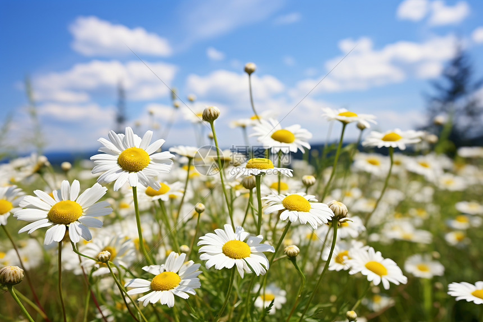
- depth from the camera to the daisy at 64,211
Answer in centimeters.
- 13.0 cm
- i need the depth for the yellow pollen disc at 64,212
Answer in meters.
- 0.130 m
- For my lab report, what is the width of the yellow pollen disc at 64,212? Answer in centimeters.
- 1.4 cm
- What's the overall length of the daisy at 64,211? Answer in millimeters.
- 39 mm
